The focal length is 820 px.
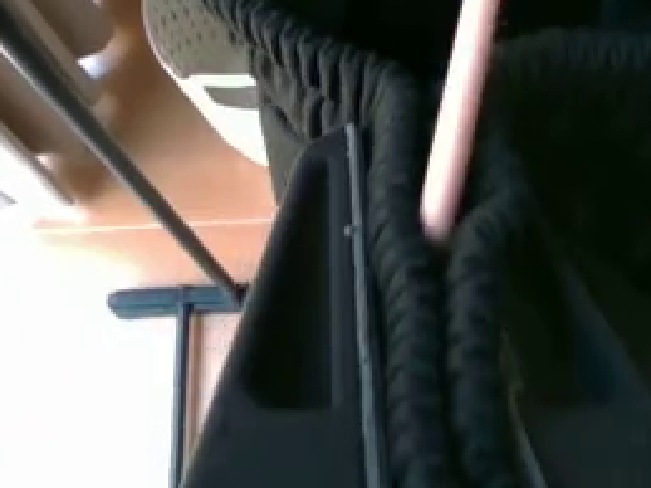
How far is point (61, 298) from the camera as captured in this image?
1290 millimetres

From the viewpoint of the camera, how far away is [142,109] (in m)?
1.409

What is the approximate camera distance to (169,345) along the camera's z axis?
1240 mm

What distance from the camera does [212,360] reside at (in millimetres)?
1226

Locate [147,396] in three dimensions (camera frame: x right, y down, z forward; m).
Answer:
(-0.262, 0.221, 1.219)

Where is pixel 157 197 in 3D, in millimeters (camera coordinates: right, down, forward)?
(-177, -50, 862)

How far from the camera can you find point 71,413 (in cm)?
122.5

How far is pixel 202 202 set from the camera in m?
1.334

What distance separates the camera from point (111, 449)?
1200mm

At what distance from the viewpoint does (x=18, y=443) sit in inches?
48.04

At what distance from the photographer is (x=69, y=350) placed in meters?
1.258
